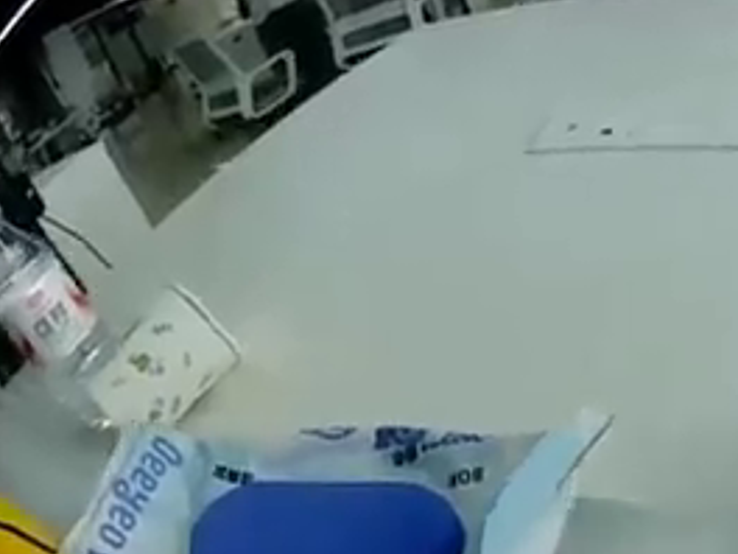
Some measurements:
The distance separating the surface at [171, 9] and the surface at [705, 46] is roughly 556 centimeters.
The surface at [163, 116] sits 533 centimeters from the camera.
Between the surface at [306, 314] and the surface at [705, 46], the one more in the foreground is the surface at [306, 314].
The surface at [155, 104] has a depth from the camera of 533 centimeters.
